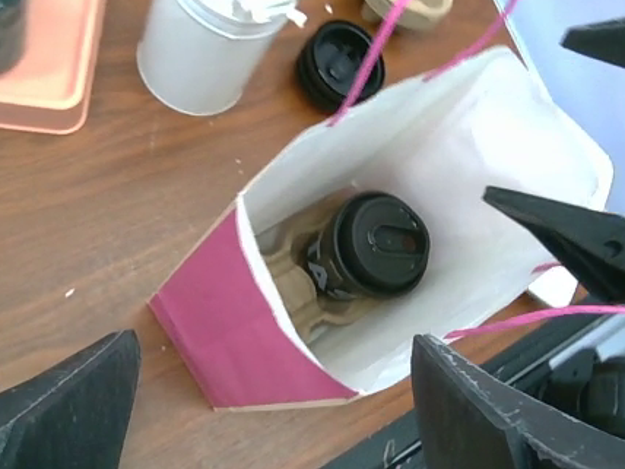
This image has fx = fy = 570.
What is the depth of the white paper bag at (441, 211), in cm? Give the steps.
Physical span ≈ 33.8 cm
Opposite edges: (172, 341), (591, 140)
Apparent span = √((591 − 172)² + (341 − 140)²) = 465 px
Distance from the camera = focal length × physical span ÷ apparent span = 570 × 33.8 ÷ 465 = 41.4 cm
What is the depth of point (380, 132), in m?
0.388
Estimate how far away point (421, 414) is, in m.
0.138
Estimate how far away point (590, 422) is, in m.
0.528
